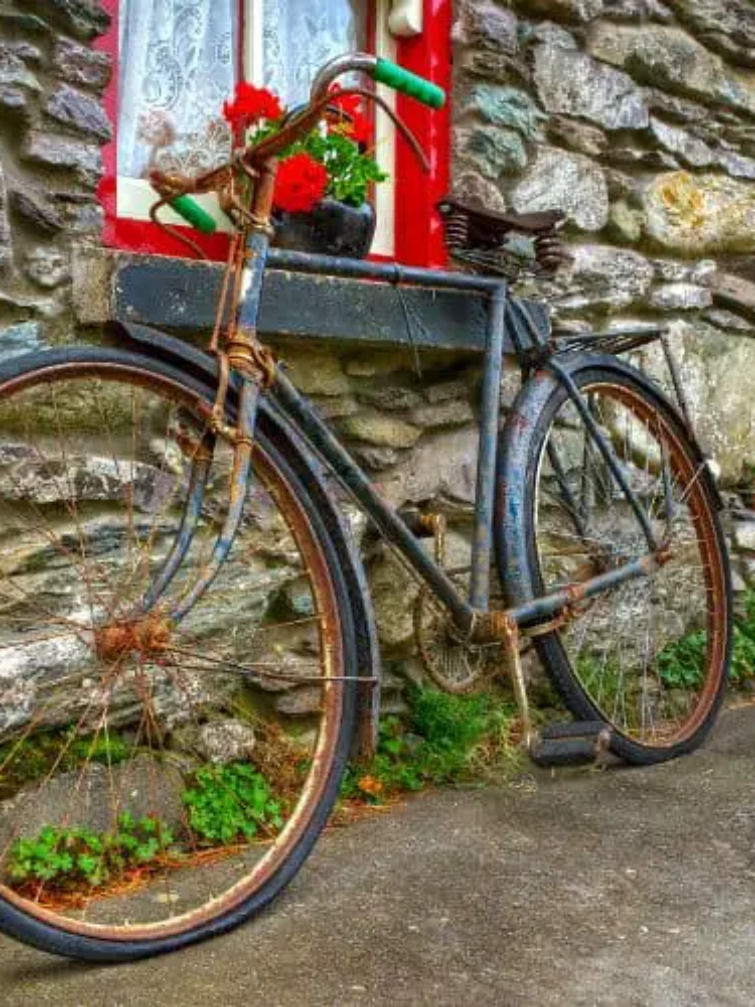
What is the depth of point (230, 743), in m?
2.447
